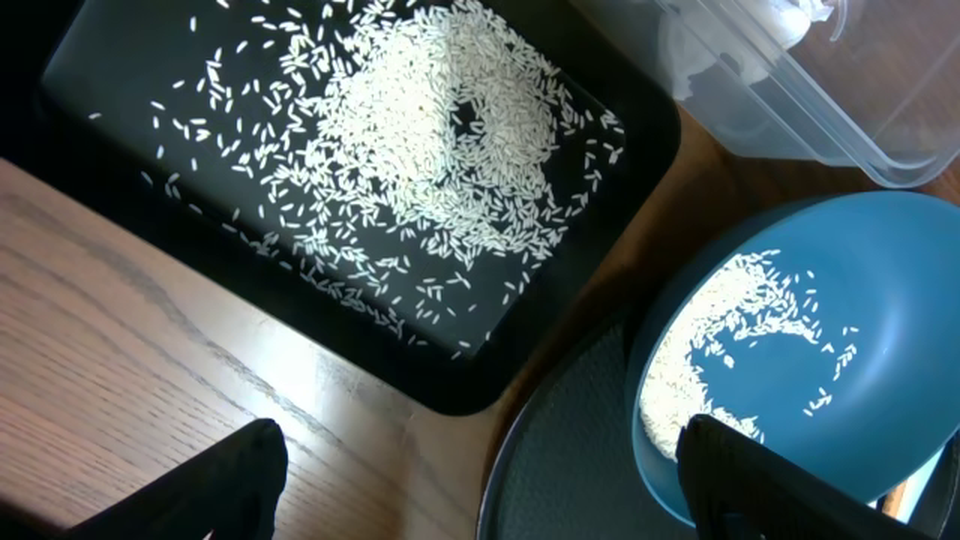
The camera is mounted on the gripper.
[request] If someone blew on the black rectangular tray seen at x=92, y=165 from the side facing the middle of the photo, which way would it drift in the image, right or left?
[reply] Left.
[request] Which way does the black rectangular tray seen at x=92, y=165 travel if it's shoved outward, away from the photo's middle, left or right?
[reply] Left.
